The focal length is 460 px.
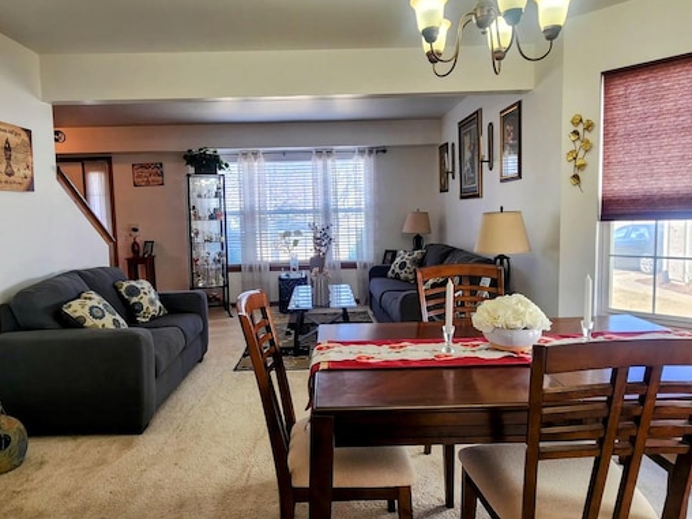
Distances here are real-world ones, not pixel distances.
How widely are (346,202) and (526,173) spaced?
3.18 metres

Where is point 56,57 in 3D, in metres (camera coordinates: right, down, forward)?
(-2.09, -1.46, 3.22)

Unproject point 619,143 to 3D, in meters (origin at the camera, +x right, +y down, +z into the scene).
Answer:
(1.70, -0.73, 2.92)

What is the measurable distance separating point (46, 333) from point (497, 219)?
9.54 feet

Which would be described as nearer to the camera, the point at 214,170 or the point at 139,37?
the point at 139,37

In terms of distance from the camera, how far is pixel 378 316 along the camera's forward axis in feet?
17.0

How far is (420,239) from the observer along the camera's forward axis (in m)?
6.46

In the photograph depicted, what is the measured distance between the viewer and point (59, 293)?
2.98 meters

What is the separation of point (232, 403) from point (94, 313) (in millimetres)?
1089

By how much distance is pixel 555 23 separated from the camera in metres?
1.69

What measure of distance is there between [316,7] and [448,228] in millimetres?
3869

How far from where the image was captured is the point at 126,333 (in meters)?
2.66

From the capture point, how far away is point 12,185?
290 centimetres

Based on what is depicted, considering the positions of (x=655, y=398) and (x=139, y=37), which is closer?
(x=655, y=398)

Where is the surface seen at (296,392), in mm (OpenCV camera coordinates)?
(-357, 947, 3281)

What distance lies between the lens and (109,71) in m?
3.23

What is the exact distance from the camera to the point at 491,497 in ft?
4.73

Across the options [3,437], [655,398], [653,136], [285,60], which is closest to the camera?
[655,398]

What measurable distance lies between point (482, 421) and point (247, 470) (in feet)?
4.85

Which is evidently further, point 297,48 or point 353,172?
point 353,172

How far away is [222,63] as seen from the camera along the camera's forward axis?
3268 millimetres

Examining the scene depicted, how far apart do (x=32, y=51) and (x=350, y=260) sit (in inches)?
172

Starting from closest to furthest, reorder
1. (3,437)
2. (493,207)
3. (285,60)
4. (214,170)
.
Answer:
(3,437)
(285,60)
(493,207)
(214,170)
